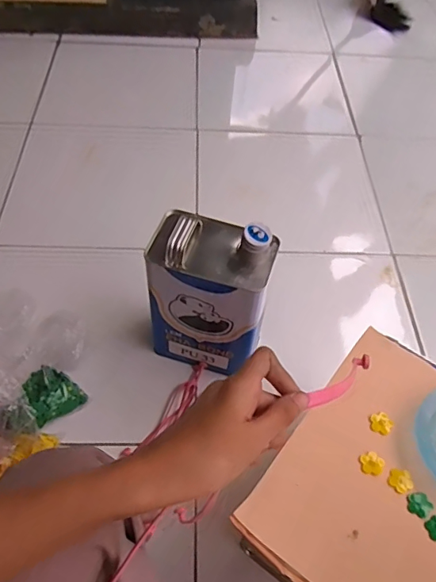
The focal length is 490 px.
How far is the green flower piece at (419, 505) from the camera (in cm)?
47.6
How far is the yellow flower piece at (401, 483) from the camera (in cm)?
48.7
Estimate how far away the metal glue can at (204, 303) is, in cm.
73.6
